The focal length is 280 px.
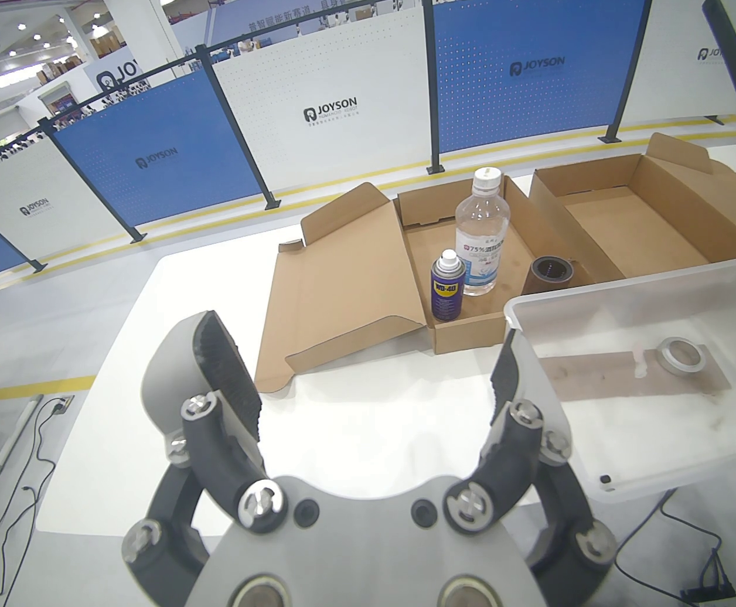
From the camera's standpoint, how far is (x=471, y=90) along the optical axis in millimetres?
2033

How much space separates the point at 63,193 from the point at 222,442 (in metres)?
3.960

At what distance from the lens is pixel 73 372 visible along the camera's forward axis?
5.354 ft

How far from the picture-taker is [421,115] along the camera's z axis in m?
2.159

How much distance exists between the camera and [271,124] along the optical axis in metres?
2.162

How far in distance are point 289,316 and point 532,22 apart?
2527 millimetres

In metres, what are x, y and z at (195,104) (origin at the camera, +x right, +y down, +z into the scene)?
(-1.283, -1.484, 2.021)

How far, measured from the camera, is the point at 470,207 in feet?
1.162

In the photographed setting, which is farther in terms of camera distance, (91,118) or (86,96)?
(86,96)

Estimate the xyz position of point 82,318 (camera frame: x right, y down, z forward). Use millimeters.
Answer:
(-2221, 110, 2017)

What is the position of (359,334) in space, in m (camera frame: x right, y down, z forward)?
(-0.010, 0.039, 0.350)

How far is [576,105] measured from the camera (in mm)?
2094

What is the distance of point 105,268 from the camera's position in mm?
2480

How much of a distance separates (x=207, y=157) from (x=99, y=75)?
1.235 m

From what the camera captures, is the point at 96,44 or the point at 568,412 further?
the point at 96,44

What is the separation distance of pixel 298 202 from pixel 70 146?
195.8 centimetres

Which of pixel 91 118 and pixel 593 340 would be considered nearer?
pixel 593 340

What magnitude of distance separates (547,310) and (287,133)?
8.138 feet

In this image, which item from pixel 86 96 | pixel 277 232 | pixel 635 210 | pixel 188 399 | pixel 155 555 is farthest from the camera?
pixel 86 96

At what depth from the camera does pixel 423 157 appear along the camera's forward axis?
94.51 inches

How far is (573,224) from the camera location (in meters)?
0.426

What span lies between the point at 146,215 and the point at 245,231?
124.4 centimetres

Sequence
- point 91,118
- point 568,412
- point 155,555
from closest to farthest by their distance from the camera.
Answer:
point 155,555 < point 568,412 < point 91,118
